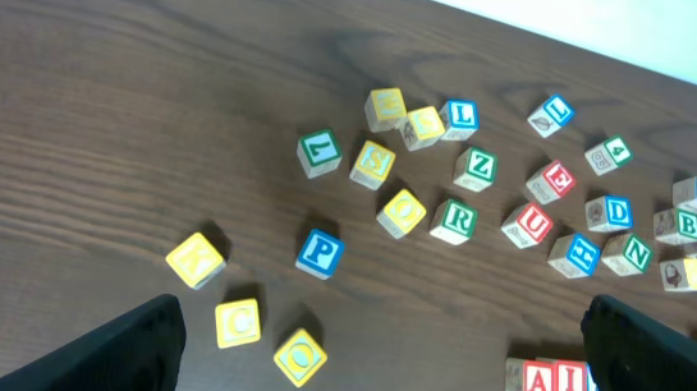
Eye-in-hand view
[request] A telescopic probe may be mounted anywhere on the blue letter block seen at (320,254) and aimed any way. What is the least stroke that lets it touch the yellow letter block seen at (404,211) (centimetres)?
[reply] 4.4
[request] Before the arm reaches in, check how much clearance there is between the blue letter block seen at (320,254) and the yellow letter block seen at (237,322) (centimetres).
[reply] 4.0
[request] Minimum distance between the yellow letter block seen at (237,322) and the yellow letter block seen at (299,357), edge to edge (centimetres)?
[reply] 1.6
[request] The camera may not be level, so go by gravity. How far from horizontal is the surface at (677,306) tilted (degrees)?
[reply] 0
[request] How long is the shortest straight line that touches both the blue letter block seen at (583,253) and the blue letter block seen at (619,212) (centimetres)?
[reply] 3.6
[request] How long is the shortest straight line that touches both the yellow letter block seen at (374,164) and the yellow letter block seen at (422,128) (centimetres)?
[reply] 2.9
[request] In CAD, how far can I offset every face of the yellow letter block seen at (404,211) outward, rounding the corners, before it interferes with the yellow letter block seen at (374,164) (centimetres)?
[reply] 1.8
